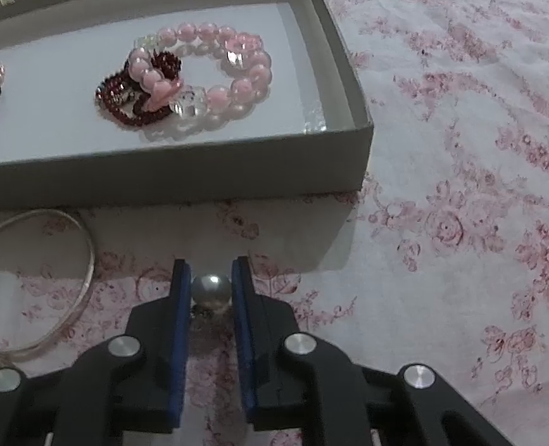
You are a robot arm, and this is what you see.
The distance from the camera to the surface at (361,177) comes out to 0.150 meters.
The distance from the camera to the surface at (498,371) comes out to 0.114 meters.
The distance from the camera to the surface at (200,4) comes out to 0.258 meters.
